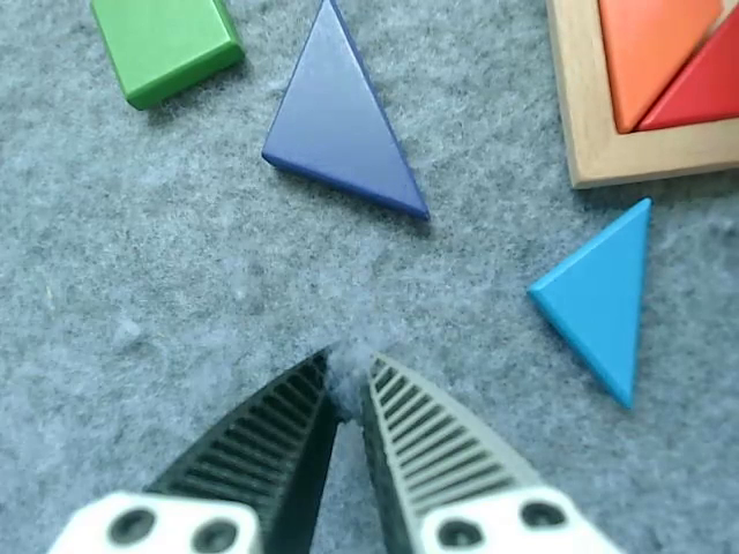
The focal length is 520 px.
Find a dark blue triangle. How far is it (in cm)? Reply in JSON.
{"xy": [336, 121], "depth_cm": 13.2}
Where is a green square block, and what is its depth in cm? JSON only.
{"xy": [168, 47], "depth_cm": 14.1}
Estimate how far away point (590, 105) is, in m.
0.12
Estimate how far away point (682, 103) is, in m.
0.12
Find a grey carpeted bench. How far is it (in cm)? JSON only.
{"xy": [140, 266], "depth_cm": 14.6}
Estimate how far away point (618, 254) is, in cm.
11.7
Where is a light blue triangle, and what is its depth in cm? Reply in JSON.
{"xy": [601, 294], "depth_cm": 11.7}
